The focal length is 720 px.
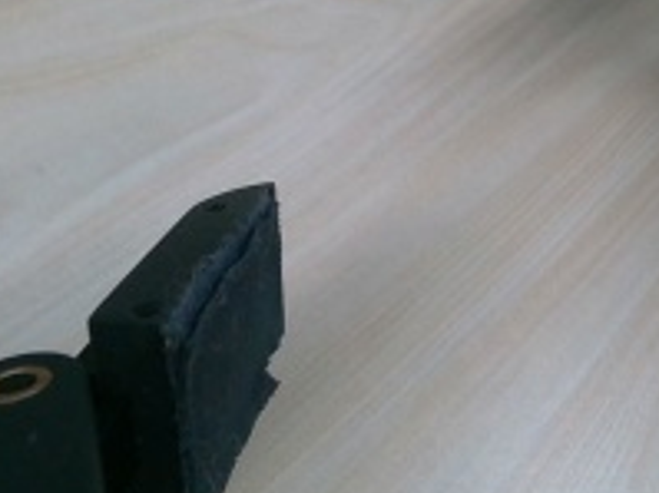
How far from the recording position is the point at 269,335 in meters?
0.102

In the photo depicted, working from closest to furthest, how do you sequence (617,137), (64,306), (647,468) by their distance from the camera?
(64,306)
(647,468)
(617,137)

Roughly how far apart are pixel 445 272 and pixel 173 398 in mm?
140

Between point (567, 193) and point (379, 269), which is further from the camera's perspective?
point (567, 193)

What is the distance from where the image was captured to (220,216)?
0.308 ft

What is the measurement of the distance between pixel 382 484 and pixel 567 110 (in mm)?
147

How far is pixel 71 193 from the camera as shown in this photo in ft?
0.611

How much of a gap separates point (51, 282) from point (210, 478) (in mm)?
107

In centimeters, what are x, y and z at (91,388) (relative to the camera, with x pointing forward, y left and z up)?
(7.3, 2.2, -1.3)

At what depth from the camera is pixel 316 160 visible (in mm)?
209

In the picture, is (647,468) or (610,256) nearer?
(647,468)

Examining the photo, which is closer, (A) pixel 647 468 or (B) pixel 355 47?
(A) pixel 647 468

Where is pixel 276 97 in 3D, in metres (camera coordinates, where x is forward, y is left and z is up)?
(0.215, 0.015, 0.044)

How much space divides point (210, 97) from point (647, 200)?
15.1 cm

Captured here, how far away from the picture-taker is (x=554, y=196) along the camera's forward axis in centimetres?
22.9

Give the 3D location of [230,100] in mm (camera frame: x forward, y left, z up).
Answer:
(210, 28, 42)

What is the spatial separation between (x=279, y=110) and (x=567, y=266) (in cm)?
10.0

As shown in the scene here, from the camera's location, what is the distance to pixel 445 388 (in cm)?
19.0

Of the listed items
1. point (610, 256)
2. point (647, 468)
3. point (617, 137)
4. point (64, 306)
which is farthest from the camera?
point (617, 137)

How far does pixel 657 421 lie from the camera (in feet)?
0.667

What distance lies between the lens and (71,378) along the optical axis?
7.2 centimetres

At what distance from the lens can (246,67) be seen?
0.709ft

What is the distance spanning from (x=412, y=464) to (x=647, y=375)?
8.2cm
